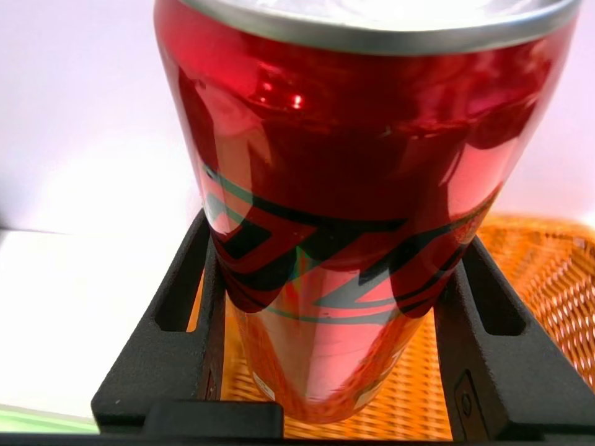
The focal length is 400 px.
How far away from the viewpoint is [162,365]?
77 mm

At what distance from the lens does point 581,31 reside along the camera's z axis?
192 mm

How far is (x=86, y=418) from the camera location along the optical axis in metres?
0.301

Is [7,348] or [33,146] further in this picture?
[7,348]

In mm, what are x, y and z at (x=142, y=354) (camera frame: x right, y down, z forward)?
(-31, 26, 79)

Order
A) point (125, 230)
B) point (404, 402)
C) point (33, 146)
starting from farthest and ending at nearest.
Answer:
1. point (125, 230)
2. point (33, 146)
3. point (404, 402)

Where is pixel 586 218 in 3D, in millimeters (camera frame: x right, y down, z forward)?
(210, -3, 295)

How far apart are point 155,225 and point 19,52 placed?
0.576ft

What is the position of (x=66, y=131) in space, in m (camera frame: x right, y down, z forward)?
(-0.169, -0.068, 0.290)

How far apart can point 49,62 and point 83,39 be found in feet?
0.112

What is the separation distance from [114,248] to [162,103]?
0.206 metres

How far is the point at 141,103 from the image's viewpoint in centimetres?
26.0

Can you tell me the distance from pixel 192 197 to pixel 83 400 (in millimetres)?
184

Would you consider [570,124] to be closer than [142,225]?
Yes

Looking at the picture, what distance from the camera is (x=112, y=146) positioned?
0.973 feet

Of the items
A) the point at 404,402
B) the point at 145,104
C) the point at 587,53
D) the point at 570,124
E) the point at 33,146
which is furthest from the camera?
the point at 33,146

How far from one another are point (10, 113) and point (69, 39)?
96 millimetres

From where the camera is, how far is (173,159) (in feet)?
0.985

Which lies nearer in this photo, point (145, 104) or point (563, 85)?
point (563, 85)

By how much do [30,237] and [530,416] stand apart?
474mm

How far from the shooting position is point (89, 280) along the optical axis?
0.383m

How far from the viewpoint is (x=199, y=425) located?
0.215 feet

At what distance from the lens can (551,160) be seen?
0.256 m
